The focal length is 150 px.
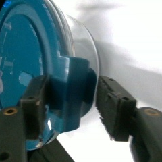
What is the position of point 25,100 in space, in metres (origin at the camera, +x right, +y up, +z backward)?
(-0.025, -0.009, -0.064)

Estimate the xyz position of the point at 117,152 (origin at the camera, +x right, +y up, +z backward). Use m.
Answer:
(0.031, -0.062, -0.134)

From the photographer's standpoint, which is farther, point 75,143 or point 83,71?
point 75,143

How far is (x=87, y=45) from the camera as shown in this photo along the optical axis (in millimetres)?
165

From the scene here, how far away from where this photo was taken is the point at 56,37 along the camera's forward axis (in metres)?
0.10

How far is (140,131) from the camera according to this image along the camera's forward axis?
66mm

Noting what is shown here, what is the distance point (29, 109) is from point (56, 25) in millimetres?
69

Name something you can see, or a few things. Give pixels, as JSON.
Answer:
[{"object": "clear bowl", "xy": [85, 43]}]

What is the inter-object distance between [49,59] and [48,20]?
0.03 meters

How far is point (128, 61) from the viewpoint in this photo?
13.8cm

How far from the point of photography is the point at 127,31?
0.14 meters

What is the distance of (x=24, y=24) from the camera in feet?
0.43

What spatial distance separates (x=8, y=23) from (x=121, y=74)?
0.437 feet

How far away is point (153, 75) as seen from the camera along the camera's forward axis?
0.402ft

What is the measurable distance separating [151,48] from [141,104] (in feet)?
0.15

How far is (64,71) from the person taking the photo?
0.10m

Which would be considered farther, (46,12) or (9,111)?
(46,12)

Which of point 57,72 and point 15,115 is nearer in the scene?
point 15,115
